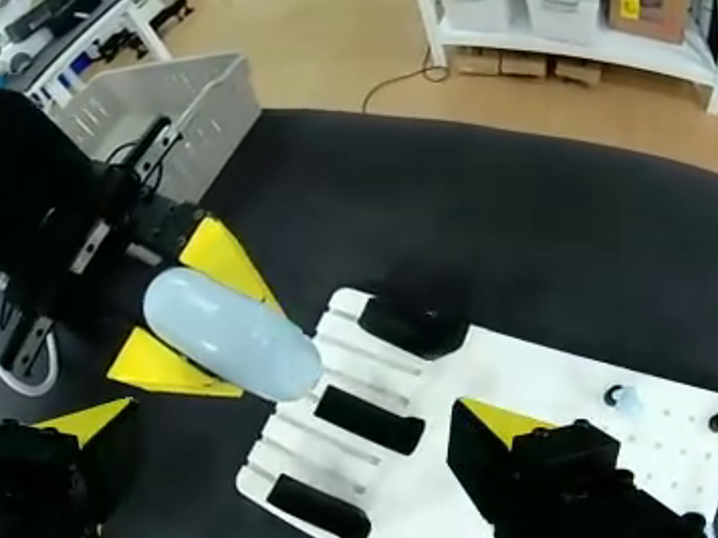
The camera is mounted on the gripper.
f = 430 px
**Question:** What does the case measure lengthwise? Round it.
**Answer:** 0.05 m

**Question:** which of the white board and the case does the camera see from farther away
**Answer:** the white board

